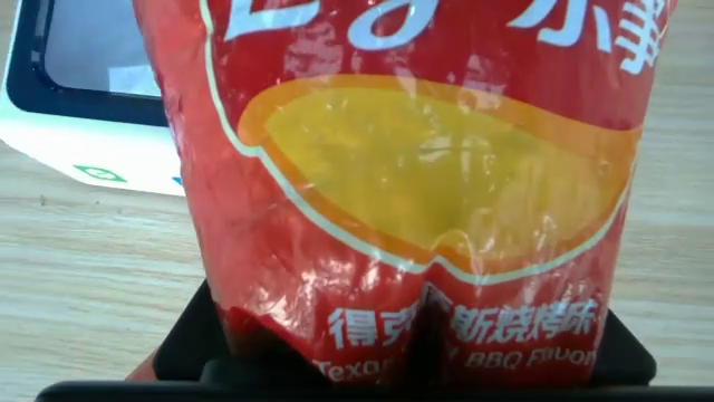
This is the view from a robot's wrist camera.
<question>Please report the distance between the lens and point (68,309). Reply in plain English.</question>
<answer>I'd estimate 17.2 cm.</answer>
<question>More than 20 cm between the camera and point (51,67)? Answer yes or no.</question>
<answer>no</answer>
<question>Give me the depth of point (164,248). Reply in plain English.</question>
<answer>It's roughly 17.6 cm from the lens.</answer>
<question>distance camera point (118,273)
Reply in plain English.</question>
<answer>About 17.4 cm from the camera.</answer>
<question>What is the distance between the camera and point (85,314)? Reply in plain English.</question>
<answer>Roughly 17.2 cm from the viewpoint.</answer>
